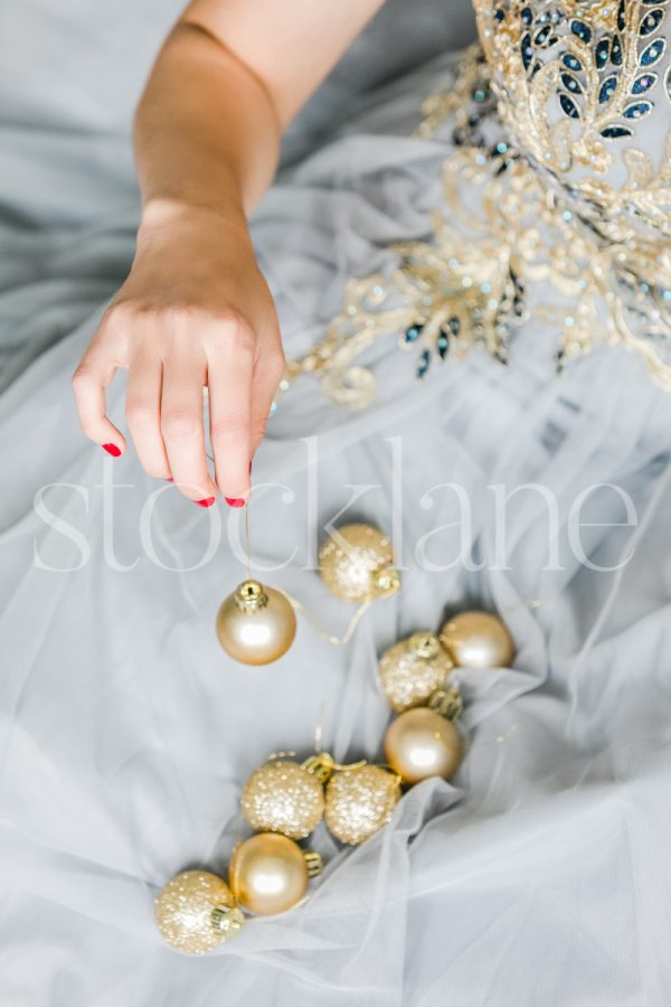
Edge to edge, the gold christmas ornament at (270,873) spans 41 millimetres.
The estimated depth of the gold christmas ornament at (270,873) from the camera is 785 millimetres.
